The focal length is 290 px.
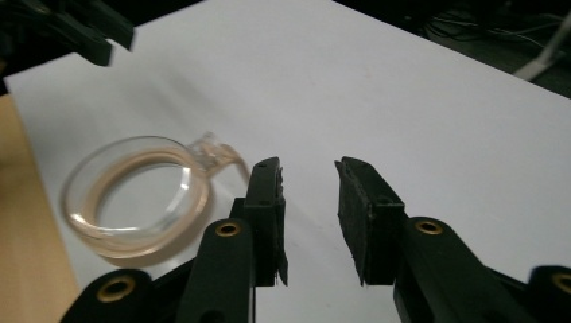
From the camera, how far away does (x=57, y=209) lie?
0.285 m

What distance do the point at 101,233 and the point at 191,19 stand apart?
445 mm

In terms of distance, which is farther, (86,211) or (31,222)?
(31,222)

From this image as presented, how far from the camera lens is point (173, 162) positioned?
0.198m

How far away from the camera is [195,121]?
13.67 inches

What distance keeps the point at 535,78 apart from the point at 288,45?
53.56 inches

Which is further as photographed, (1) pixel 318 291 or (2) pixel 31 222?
(2) pixel 31 222

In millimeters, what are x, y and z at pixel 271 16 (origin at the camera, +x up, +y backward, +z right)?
(242, -489, -23)

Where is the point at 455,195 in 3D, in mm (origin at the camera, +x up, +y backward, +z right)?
(-31, -263, 154)

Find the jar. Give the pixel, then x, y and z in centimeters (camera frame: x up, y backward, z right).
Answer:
(138, 195), at (-3.4, -29.0, -14.6)

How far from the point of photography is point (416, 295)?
0.210 feet

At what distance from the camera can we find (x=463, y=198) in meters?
0.261

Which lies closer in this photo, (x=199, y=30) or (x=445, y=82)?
(x=445, y=82)

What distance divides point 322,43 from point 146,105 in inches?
10.20

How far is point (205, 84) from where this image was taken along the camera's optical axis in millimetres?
389

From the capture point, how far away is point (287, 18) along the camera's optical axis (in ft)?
1.586

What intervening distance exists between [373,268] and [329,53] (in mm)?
384

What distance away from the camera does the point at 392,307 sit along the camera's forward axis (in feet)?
0.693
